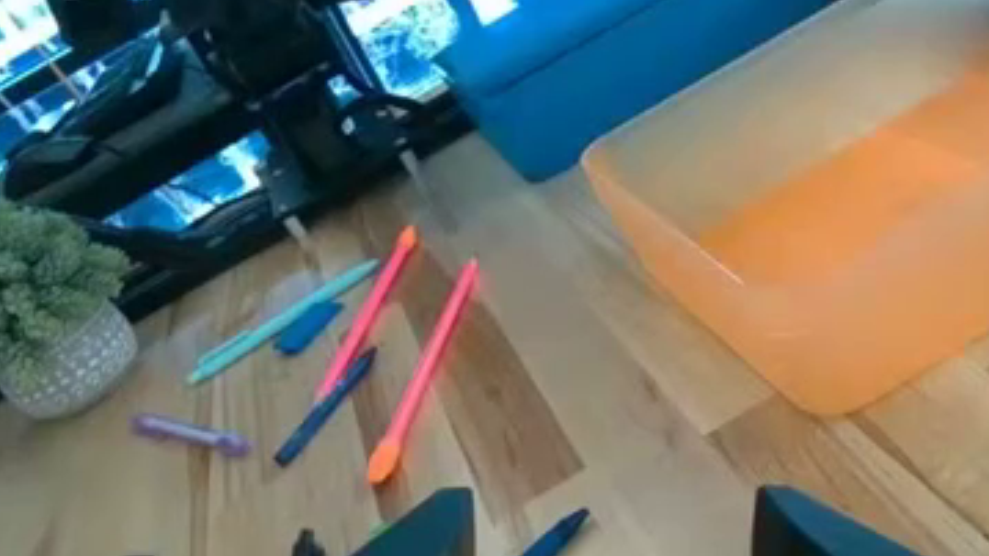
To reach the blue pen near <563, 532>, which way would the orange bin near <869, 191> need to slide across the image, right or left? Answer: Left
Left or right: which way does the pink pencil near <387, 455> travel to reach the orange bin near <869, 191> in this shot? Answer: Right
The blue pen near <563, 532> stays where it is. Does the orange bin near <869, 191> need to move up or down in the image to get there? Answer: Down
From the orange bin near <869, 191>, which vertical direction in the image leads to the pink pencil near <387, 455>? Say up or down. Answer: Down
